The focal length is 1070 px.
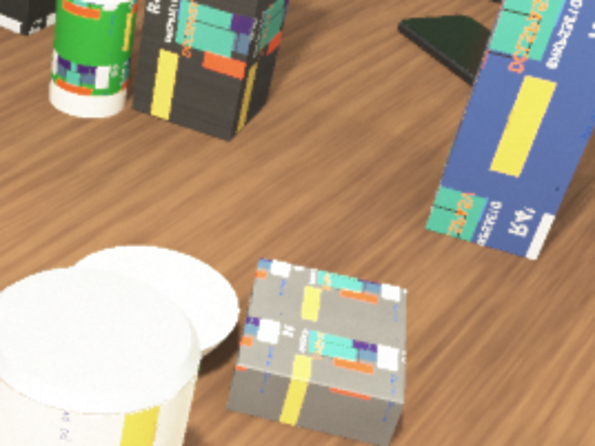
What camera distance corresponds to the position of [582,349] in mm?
586

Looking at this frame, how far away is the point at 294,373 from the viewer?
0.47 m

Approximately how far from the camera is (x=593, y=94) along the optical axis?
0.60 m

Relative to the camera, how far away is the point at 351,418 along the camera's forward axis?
18.98 inches

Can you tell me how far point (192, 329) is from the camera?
35.6 centimetres

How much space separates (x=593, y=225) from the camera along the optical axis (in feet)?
2.29
